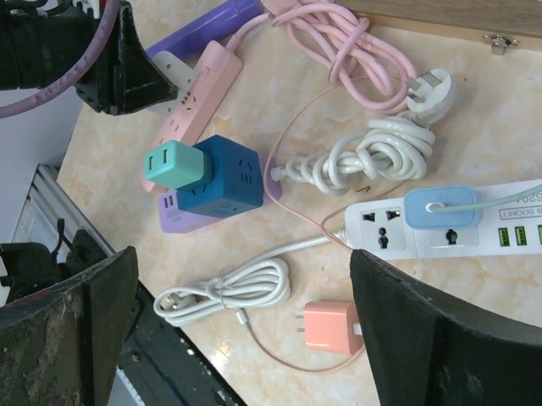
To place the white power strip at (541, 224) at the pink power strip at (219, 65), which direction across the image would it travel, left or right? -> left
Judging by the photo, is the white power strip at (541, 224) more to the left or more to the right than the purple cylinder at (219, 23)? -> right
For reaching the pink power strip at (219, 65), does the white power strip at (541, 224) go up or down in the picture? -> up
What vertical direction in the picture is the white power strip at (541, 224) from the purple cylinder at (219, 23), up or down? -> down
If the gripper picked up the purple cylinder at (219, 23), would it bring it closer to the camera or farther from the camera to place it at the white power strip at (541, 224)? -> closer
